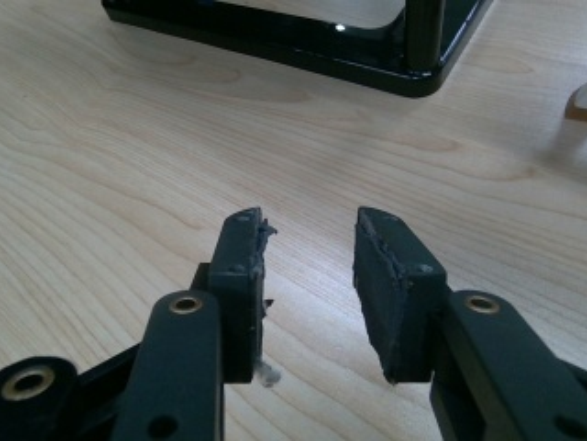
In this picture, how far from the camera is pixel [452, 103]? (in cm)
20.0 centimeters.
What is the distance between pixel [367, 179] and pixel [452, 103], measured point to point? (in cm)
5.9 centimeters.
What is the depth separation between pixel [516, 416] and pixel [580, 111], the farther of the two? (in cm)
12.9 centimeters.
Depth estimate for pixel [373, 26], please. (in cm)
24.0 centimeters.
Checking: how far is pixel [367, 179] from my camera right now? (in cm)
18.9 centimeters.
